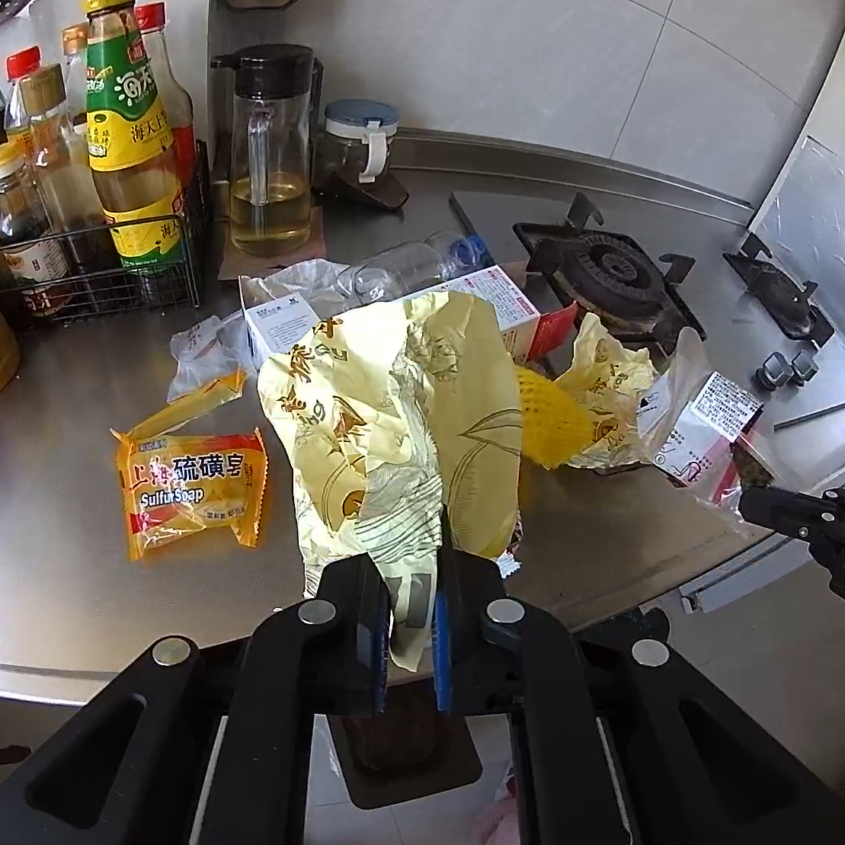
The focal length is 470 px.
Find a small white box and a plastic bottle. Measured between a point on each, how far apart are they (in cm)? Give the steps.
Small white box: pixel (278, 323), depth ≈ 31.0 cm
Plastic bottle: pixel (417, 264), depth ≈ 34.7 cm
Offset across the image ≈ 10.9 cm
Depth offset = 34.7 − 31.0 = 3.7 cm
Straight-line distance = √(offset across the image² + depth offset²) = √(10.9² + 3.7²) = 11.5 cm
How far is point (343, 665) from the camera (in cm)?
6.6
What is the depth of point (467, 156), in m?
0.590
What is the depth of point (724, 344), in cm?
46.6
